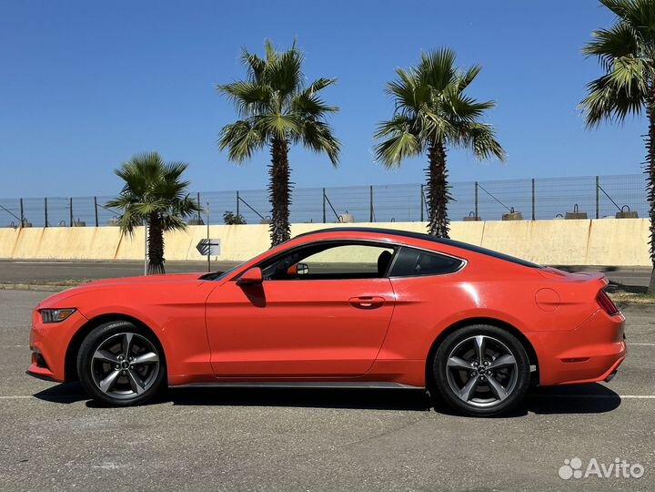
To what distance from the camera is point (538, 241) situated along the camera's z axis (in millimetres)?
26188

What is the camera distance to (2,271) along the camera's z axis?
26438 millimetres

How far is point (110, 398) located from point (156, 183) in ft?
43.4

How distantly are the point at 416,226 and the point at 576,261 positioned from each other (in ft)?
23.2

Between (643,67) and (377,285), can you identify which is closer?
(377,285)

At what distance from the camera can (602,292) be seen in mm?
5266

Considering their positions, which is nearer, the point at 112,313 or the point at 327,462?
the point at 327,462

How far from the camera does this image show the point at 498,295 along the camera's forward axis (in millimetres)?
5090

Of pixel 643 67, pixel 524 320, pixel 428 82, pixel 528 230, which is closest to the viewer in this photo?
pixel 524 320

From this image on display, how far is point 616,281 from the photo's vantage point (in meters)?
18.8

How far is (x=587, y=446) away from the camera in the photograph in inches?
176

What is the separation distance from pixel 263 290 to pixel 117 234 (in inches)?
1248

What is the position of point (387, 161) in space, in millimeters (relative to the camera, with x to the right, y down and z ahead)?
(1549, -2155, 16859)

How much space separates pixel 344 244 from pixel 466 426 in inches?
69.0

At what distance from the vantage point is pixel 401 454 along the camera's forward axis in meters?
4.30

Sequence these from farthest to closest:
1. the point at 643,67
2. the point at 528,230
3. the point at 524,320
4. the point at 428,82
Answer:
the point at 528,230
the point at 428,82
the point at 643,67
the point at 524,320

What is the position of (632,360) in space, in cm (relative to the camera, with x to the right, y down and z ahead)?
(346, 129, 745)

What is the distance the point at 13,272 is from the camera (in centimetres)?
2570

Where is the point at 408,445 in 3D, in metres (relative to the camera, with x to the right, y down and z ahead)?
(0.55, 1.36, 4.49)

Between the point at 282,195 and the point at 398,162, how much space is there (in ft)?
11.0

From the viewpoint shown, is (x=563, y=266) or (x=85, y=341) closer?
(x=85, y=341)

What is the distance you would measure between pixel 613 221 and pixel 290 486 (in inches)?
952

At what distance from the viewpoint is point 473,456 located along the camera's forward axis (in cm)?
425
